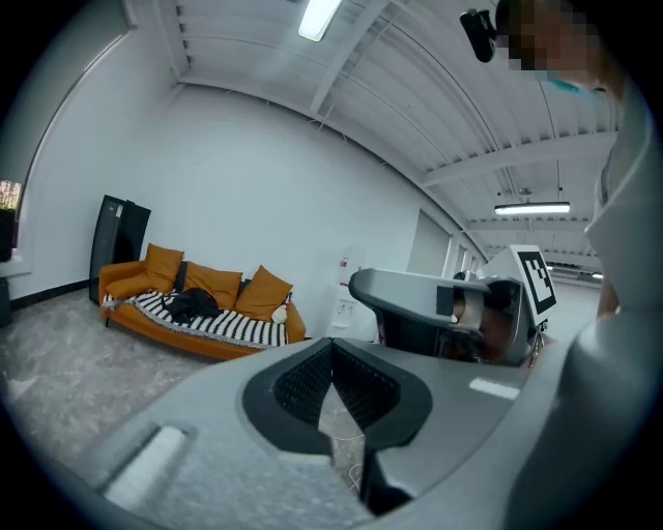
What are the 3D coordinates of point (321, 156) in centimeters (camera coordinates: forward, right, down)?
(171.3, -11.7, -131.1)

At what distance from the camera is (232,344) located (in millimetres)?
889

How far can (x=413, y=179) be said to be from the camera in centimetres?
213.1

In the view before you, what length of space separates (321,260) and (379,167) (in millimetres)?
1649

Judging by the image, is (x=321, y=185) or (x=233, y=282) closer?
(x=233, y=282)

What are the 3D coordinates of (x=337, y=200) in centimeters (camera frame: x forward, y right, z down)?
(184.4, 7.4, -76.9)

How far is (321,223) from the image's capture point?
1.791 meters

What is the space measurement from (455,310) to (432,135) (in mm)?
2359

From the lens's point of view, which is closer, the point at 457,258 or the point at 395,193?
the point at 395,193

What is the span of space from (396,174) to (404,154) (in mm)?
349

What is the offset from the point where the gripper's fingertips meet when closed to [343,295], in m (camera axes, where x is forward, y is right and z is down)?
(1.484, 0.119, 0.291)

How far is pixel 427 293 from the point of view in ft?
0.322

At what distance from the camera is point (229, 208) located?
1.385m

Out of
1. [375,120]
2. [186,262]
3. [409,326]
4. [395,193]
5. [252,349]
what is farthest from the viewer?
[395,193]

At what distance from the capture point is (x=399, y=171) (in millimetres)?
2068

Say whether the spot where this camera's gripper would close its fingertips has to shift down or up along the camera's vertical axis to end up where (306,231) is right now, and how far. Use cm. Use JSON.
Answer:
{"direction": "up", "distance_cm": 40.6}

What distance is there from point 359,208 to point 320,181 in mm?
615

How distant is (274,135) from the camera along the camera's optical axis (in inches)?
57.59

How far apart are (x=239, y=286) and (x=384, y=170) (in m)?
2.474

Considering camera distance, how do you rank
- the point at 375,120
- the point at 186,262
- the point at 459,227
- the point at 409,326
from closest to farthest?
the point at 409,326, the point at 186,262, the point at 375,120, the point at 459,227

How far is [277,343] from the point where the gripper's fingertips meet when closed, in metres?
1.164

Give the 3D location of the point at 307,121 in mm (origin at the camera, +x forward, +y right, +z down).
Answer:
(1588, -308, -1814)

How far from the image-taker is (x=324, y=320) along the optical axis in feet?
5.707

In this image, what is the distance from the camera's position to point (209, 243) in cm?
133.8

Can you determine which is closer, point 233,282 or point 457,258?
point 233,282

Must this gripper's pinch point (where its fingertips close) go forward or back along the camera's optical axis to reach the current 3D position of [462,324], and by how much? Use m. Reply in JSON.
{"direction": "back", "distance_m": 0.023}

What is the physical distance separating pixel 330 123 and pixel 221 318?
235.0cm
